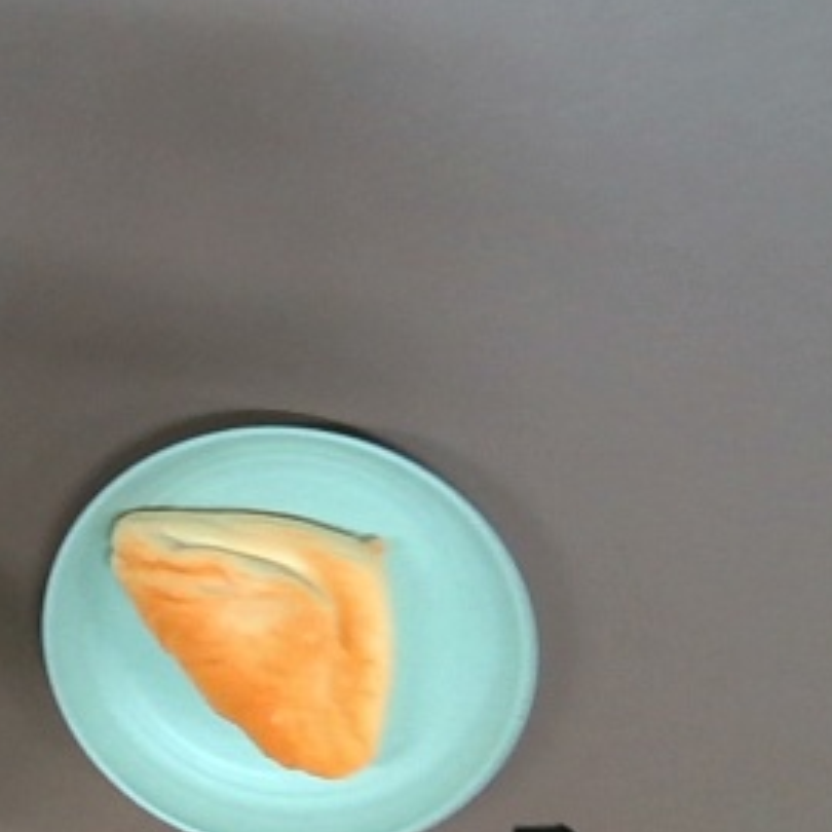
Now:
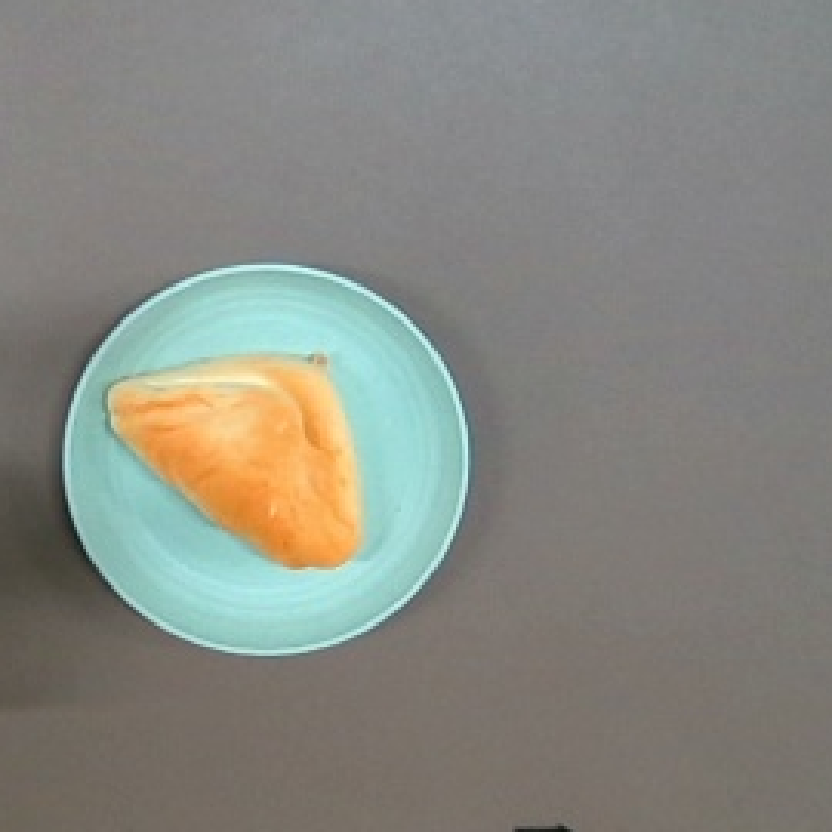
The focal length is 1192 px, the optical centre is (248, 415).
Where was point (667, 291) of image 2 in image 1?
[822, 558]
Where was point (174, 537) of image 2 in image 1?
[160, 692]
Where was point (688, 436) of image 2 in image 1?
[796, 722]
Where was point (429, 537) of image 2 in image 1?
[457, 768]
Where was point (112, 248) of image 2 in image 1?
[156, 354]
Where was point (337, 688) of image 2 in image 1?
out of view
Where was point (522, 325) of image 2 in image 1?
[632, 555]
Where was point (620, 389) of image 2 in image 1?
[730, 654]
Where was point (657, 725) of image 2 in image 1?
out of view
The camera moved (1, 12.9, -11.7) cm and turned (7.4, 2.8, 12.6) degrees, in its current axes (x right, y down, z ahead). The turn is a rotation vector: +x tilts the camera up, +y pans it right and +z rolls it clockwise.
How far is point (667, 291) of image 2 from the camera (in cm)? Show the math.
In image 1: (822, 558)
Lens distortion: small
Corrected for the turn = (822, 558) rotated by (-7.4, -2.8, -12.6) degrees = (795, 588)
Disparity in y = 588 - 291 = 297 px
Pixels from centre = 588 - 415 = 173 px
Depth = (focal length × move down - pixels from centre × move ahead) / disparity = (1192 × 12.9 - 173 × (-11.7)) / 297 = (15376.8 - (-2024.1)) / 297 = 17400.9 / 297 = 58.6 cm
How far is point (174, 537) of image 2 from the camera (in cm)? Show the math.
In image 1: (160, 692)
Lens distortion: small
Corrected for the turn = (160, 692) rotated by (-7.4, -2.8, -12.6) degrees = (180, 880)
Disparity in y = 880 - 537 = 343 px
Pixels from centre = 880 - 415 = 465 px
Depth = (focal length × move down - pixels from centre × move ahead) / disparity = (1192 × 12.9 - 465 × (-11.7)) / 343 = (15376.8 - (-5440.5)) / 343 = 20817.3 / 343 = 60.7 cm
